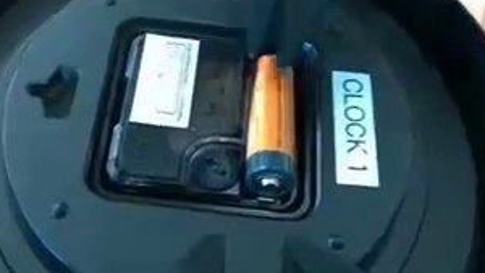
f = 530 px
Input: What depth does the camera see the orange battery at? No need to be exact.
Output: about 16 centimetres
Input: What's the straight distance from the orange battery located at (270, 128) over to the white label located at (356, 151)? No need to be exact.
Output: about 3 centimetres
